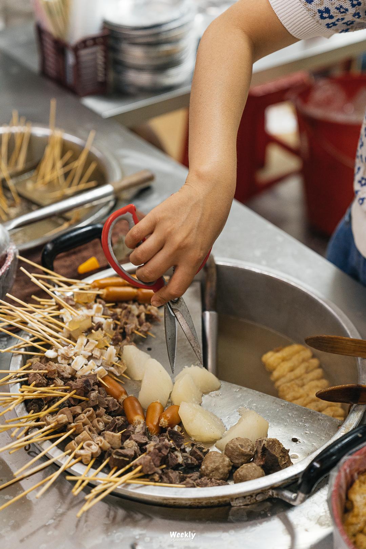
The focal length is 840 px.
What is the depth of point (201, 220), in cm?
95.7
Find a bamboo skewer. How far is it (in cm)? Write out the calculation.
Pixel: (107, 491)
Endpoints: (76, 515), (141, 465)
Size in pixels = sqrt((141 - 76)**2 + (515 - 465)**2) = 82 px
Physical size ~ 8.7 cm
Depth = focal length * physical size / size in pixels = 840 * 8.7 / 82 = 89.1 cm
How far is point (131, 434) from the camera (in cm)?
97.3
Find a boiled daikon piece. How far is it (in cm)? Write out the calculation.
Pixel: (246, 428)
Endpoints: (216, 443), (264, 419)
Size in pixels = sqrt((264 - 216)**2 + (443 - 419)**2) = 54 px
Physical size ~ 6.5 cm
Depth = focal length * physical size / size in pixels = 840 * 6.5 / 54 = 101.1 cm
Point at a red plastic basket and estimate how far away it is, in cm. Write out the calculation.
Pixel: (75, 62)
Endpoints: (38, 44), (106, 76)
Size in pixels = sqrt((106 - 38)**2 + (76 - 44)**2) = 75 px
Physical size ~ 15.0 cm
Depth = focal length * physical size / size in pixels = 840 * 15.0 / 75 = 168.0 cm
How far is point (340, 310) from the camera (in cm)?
114.1
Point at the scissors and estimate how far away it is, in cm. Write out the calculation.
Pixel: (170, 306)
Endpoints: (109, 216), (200, 364)
Size in pixels = sqrt((200 - 109)**2 + (364 - 216)**2) = 174 px
Physical size ~ 21.2 cm
Depth = focal length * physical size / size in pixels = 840 * 21.2 / 174 = 102.3 cm
